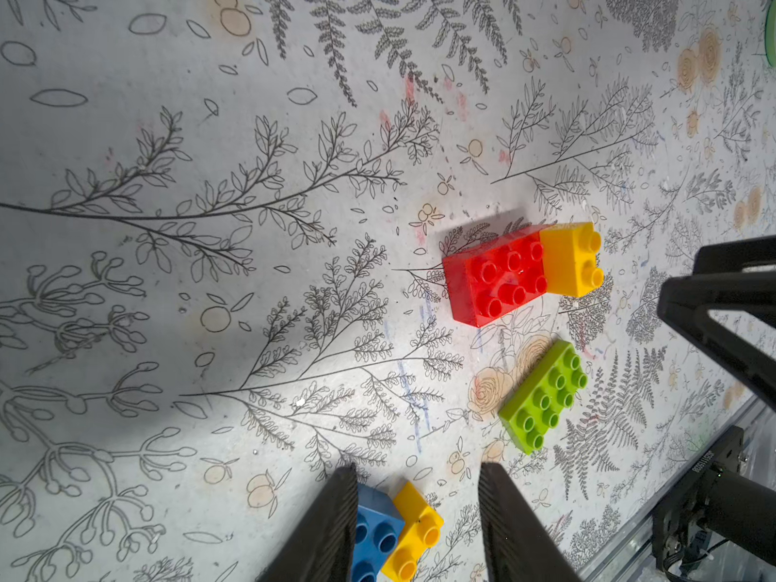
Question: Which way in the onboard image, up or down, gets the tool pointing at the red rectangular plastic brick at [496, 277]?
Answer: up

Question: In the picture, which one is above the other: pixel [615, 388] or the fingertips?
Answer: pixel [615, 388]

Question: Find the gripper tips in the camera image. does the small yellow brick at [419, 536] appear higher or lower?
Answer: lower

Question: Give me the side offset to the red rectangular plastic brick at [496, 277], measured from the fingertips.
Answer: right 0.039 metres

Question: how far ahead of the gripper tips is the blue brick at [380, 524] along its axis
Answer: 0.020 metres

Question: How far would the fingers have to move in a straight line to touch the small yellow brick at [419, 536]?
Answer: 0.075 metres

